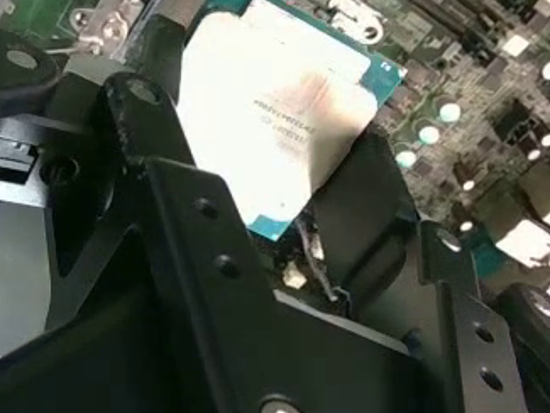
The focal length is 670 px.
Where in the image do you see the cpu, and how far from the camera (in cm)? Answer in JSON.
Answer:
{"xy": [278, 115], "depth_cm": 14.3}

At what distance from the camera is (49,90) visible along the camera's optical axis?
10.0 centimetres

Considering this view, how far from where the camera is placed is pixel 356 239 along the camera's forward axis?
0.451ft

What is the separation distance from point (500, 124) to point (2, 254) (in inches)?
7.98

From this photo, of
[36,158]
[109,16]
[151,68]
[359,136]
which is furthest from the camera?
[109,16]

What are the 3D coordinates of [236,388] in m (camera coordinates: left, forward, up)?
(0.004, 0.065, -0.017)

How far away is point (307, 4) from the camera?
24.5 cm

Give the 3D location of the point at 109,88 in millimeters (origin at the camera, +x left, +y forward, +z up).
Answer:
(28, 108, 19)

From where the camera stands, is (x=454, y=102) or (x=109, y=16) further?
(x=454, y=102)

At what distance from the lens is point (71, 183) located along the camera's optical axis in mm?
107

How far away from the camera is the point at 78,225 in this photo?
0.106 m

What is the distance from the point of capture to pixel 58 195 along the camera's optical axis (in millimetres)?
106

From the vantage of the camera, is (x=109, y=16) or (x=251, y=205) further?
(x=109, y=16)

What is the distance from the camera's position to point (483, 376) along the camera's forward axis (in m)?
0.092

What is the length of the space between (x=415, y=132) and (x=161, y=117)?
0.629 ft

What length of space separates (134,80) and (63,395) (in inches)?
2.48

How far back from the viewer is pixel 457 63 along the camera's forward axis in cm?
26.7

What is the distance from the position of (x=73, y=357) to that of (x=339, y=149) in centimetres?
9.2
